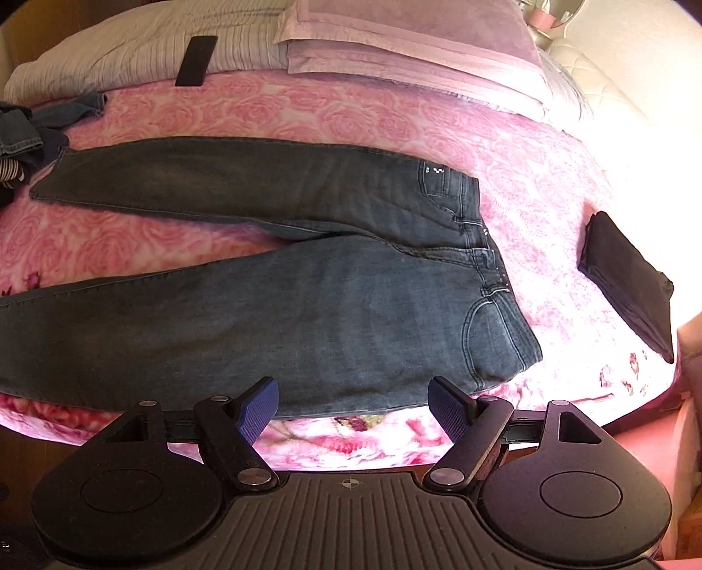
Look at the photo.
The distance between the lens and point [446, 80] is 67.4 cm.
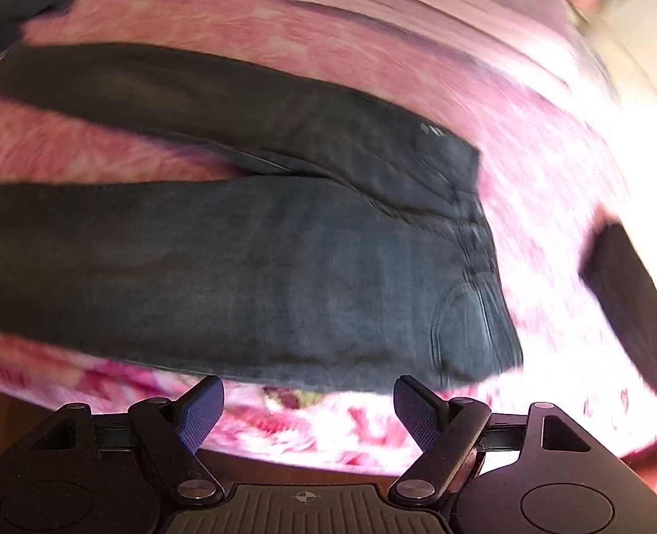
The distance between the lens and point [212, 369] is 32.2 cm.
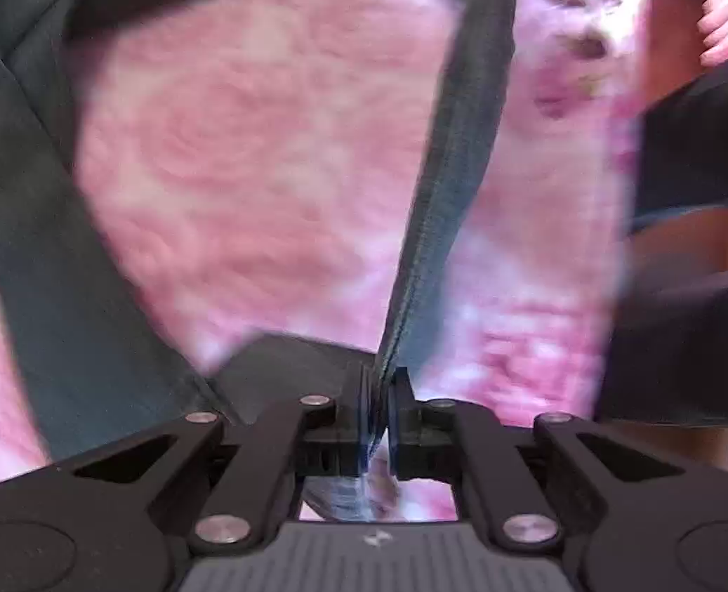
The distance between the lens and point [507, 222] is 34.9 cm.
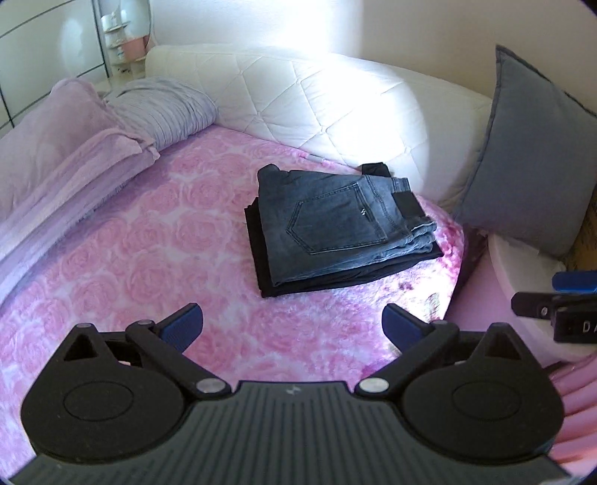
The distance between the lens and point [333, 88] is 58.8 cm.
